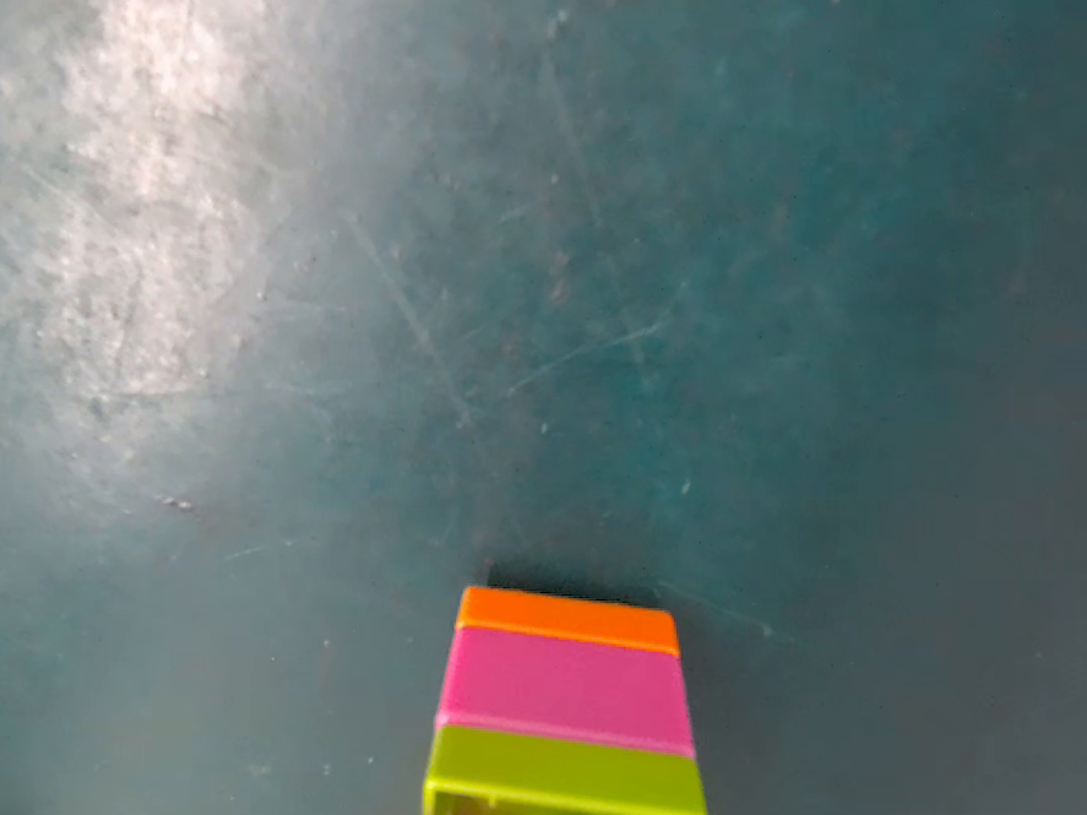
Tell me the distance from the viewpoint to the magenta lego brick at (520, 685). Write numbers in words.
eleven centimetres
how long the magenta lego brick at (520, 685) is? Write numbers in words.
three centimetres
